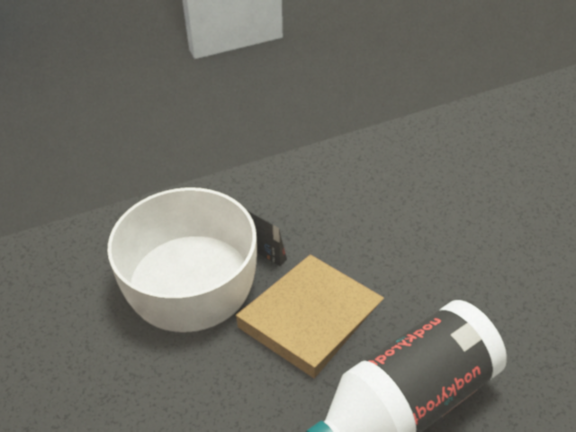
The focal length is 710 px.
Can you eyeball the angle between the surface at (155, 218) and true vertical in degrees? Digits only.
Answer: 4
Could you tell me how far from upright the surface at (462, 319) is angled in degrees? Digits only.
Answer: 82
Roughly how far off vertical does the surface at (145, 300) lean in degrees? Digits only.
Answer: 1
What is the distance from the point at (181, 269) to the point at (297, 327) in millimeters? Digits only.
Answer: 130
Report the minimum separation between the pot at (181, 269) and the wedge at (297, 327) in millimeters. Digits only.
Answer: 8
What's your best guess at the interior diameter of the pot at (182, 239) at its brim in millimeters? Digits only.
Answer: 120
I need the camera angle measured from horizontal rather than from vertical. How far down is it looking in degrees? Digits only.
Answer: 47
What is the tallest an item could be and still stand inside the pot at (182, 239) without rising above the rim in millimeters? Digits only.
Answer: 57
